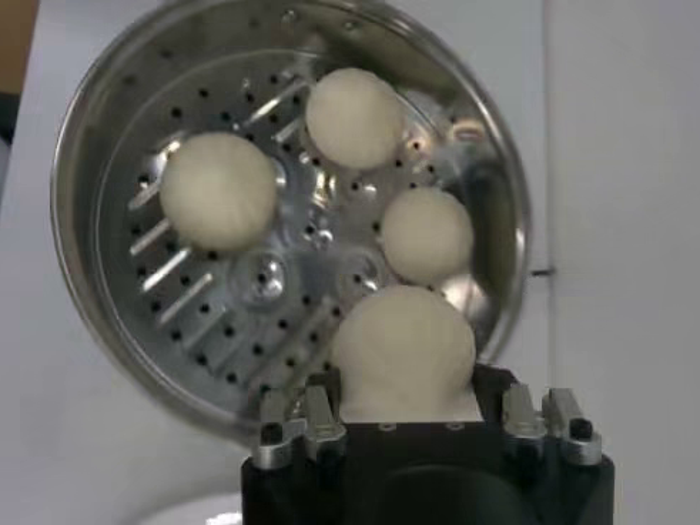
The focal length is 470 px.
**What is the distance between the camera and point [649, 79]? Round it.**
48cm

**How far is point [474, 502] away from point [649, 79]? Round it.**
53cm

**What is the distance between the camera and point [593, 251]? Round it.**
54cm

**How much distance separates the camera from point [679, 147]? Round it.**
44cm

